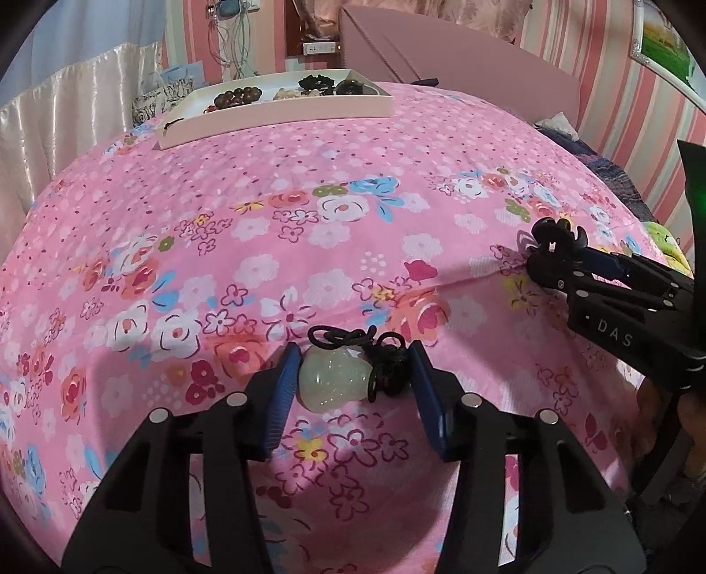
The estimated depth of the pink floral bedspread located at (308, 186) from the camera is twenty-one centimetres.
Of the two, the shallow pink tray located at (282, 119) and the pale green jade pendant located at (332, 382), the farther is the shallow pink tray.
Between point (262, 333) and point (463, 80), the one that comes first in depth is point (262, 333).
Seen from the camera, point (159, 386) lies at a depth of ten centimetres.
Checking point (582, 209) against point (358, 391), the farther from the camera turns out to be point (582, 209).
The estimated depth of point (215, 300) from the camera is fourteen centimetres.
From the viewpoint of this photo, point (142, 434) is five centimetres away.
